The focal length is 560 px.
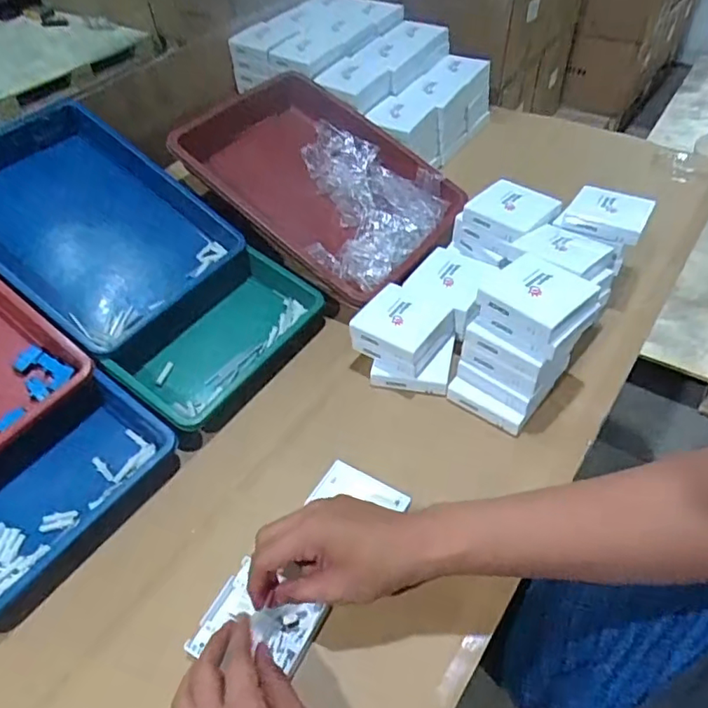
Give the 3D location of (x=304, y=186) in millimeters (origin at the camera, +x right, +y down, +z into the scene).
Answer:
(-69, -234, 782)

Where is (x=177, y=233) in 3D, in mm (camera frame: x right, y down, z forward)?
(-227, -156, 723)

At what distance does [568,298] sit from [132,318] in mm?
476

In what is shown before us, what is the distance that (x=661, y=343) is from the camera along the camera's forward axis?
4.820 ft

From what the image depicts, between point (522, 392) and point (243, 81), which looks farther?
point (243, 81)

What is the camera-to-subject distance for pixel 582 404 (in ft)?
2.013

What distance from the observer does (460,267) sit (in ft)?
2.173

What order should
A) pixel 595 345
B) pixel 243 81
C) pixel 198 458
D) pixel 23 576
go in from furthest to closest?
1. pixel 243 81
2. pixel 595 345
3. pixel 198 458
4. pixel 23 576

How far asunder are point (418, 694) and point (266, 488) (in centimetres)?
25.2

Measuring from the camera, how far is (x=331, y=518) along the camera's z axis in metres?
0.425

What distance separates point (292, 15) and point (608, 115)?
188.4 cm

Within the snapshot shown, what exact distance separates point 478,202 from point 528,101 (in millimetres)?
1944

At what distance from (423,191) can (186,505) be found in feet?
1.675

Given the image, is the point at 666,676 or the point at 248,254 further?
the point at 248,254

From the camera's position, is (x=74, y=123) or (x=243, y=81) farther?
(x=243, y=81)

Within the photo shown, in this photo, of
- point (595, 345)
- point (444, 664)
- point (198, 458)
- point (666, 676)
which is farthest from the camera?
point (595, 345)

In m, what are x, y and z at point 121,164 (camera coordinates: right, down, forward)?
(-0.294, -0.240, 0.711)

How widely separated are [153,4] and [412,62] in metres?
2.134

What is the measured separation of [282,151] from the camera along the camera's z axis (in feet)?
2.623

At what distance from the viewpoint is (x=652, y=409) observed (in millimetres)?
1423

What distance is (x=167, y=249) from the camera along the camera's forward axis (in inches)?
28.05

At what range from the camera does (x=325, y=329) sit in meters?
0.682

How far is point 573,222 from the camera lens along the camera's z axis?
25.98 inches
